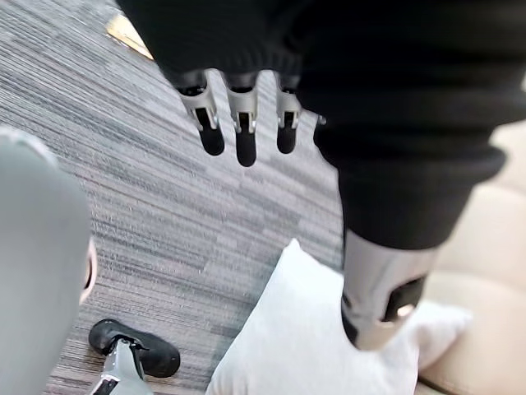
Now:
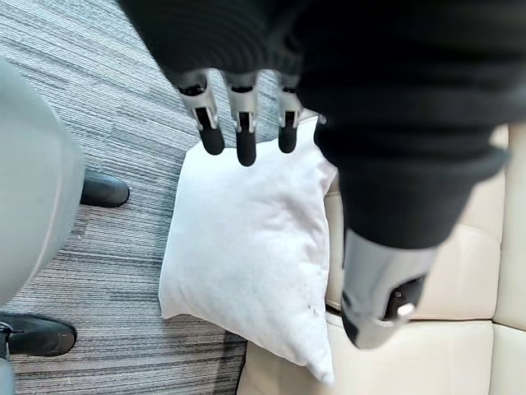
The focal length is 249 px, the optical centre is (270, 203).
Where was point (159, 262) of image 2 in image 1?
[252, 304]
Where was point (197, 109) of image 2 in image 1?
on the gripper
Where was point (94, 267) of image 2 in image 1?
[205, 299]
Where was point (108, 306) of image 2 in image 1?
[208, 338]
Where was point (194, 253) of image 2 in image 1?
[299, 307]
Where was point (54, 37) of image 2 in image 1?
hidden
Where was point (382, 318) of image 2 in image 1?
on the gripper
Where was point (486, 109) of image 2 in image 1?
on the gripper
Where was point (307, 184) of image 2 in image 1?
hidden
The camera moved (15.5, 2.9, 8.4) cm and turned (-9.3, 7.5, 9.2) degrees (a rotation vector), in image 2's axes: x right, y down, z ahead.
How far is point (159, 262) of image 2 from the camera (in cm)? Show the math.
Match in image 1: (252, 304)
Lens distortion: small
With the camera's turn undone = (252, 304) rotated by (9.3, -7.5, -9.2) degrees = (233, 265)
Disparity in x = 233 - 159 = 74 px
Pixels from centre = 233 - 270 = -37 px
Depth = (focal length × move right - pixels from centre × move ahead) / disparity = (249 × 15.5 - (-37) × 8.4) / 74 = (3859.5 - (-310.8)) / 74 = 4170.3 / 74 = 56.4 cm
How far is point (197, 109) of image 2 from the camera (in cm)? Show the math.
Match in image 1: it moves with the camera, so can't triangulate
Depth ≈ 13.4 cm
